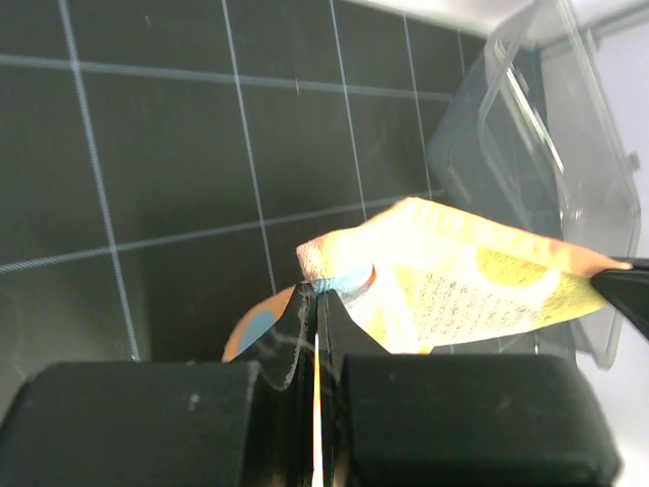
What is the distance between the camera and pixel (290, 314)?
11.0 cm
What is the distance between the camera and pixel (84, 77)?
23.1 cm
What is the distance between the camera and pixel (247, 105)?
29.8 cm
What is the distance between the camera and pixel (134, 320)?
24.2 cm
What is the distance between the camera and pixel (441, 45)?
45.8 cm
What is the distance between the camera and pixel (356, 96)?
37.0 cm
